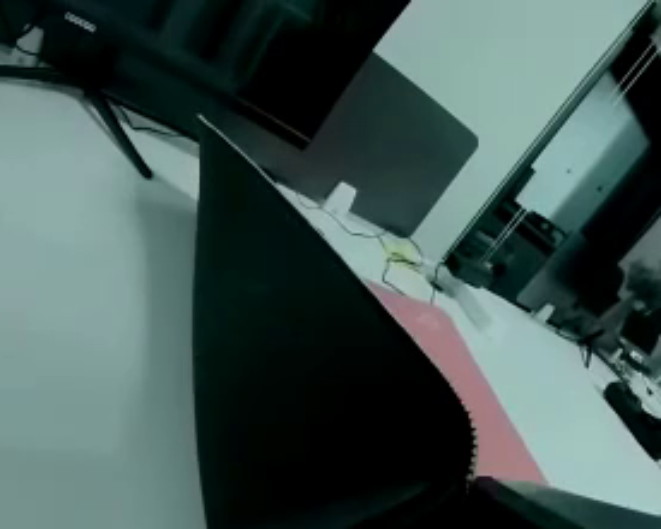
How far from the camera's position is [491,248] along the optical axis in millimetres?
1155

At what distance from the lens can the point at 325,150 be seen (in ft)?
2.01

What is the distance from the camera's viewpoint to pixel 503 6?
2.268 feet

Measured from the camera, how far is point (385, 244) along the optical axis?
68.1cm

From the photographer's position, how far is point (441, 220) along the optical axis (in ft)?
3.21

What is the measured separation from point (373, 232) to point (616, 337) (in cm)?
82.7

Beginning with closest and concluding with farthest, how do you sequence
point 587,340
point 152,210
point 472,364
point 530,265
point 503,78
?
1. point 152,210
2. point 472,364
3. point 503,78
4. point 587,340
5. point 530,265

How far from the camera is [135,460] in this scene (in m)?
0.17

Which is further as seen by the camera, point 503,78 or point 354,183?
point 503,78

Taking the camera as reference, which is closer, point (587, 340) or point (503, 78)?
point (503, 78)

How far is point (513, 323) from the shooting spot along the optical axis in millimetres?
726

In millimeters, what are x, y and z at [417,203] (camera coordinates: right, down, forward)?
(160, -120, 686)

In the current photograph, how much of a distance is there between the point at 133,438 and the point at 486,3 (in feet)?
3.12

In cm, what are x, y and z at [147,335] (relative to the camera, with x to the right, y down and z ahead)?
(-12.5, 4.4, 24.8)

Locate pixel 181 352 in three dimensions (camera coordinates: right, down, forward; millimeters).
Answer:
(-103, 57, 250)

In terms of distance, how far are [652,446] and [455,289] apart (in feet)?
1.81

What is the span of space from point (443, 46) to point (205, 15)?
1.829 ft

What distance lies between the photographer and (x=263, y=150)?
23.79 inches

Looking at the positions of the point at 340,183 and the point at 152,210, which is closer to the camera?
the point at 152,210

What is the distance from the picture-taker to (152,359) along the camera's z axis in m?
0.23

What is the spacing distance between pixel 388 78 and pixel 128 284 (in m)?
0.47

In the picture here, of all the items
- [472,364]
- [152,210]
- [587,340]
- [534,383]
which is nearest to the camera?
[152,210]

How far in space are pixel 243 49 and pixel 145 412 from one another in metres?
0.39
